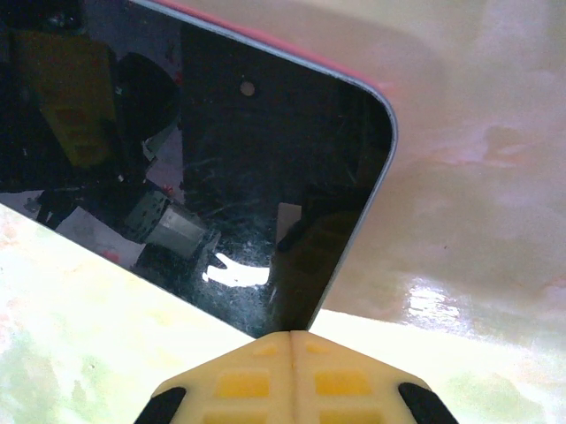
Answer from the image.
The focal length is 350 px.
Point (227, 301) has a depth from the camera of 11.1 cm.
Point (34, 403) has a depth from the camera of 16.4 cm.
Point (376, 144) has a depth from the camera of 8.6 cm.
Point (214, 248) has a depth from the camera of 10.6 cm.
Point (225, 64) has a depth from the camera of 8.8 cm.
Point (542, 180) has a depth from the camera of 8.0 cm.
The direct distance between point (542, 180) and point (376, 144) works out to 4.0 cm.
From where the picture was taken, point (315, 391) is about 6.2 cm away.
